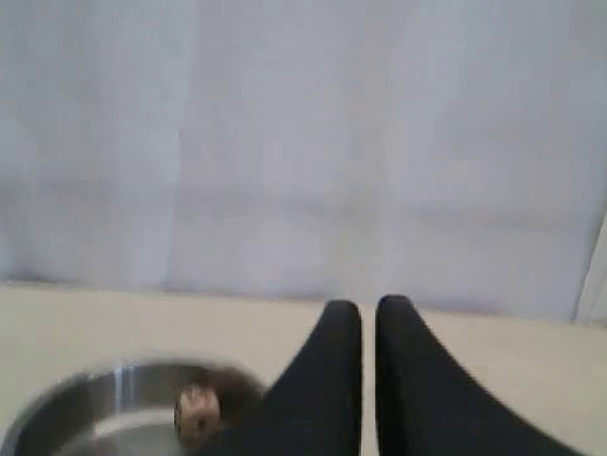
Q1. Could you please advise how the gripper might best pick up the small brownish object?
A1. Grip its opposite sides gently.

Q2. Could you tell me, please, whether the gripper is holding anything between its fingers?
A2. No, there is nothing held between the gripper's fingers.

Q3. Between the spot at (154,133) and the point at pixel (197,411), which is nearer the lens? Answer in a sentence.
A3. The nearer to the camera, of the point at pixel (197,411) and the spot at (154,133), is the point at pixel (197,411).

Q4. Depth comparison between the bowl at pixel (63,427) and the spot at (453,145): which is farther? Answer in a sentence.
A4. In terms of distance to the camera, between the bowl at pixel (63,427) and the spot at (453,145) the larger belongs to the spot at (453,145).

Q5. Tell me the distance between the camera and the spot at (150,101). Answer in a sentence.
A5. The spot at (150,101) lies at roughly 644 mm from the camera.

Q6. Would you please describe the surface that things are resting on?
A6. They are on a flat, light beige surface.

